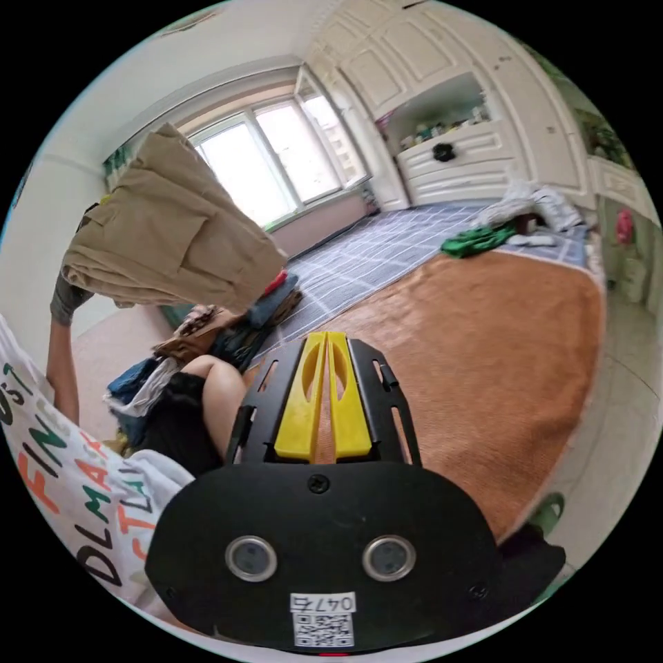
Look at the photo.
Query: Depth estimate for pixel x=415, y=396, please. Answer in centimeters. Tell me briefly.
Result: The depth of pixel x=415, y=396 is 30.3 centimeters.
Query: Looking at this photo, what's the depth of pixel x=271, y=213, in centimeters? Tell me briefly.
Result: In camera coordinates, pixel x=271, y=213 has a depth of 186.4 centimeters.
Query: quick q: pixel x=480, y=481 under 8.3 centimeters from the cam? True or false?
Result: false
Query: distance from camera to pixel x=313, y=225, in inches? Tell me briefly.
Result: Measured from the camera, pixel x=313, y=225 is 70.0 inches away.
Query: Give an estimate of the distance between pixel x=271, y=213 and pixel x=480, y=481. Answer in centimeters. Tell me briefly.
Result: The Euclidean distance from pixel x=271, y=213 to pixel x=480, y=481 measures 249.3 centimeters.
